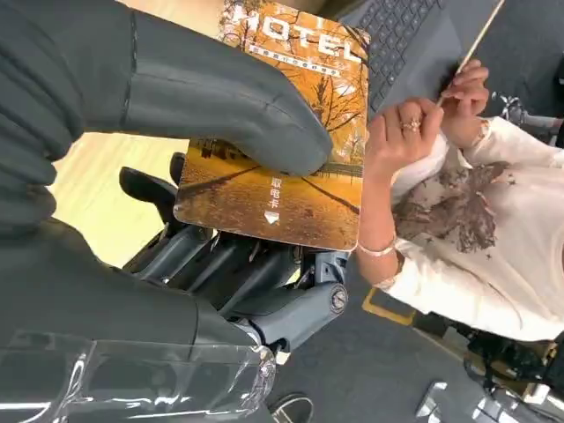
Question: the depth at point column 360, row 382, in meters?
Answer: Point column 360, row 382 sits about 2.339 m away.

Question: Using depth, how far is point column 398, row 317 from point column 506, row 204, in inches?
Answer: I'd say 70.7 in.

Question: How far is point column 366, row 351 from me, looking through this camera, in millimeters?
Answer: Roughly 2254 mm.

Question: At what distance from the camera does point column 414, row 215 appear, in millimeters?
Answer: The depth is 837 mm.

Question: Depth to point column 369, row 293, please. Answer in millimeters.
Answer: 2063 mm, roughly.

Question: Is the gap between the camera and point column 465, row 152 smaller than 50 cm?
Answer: no

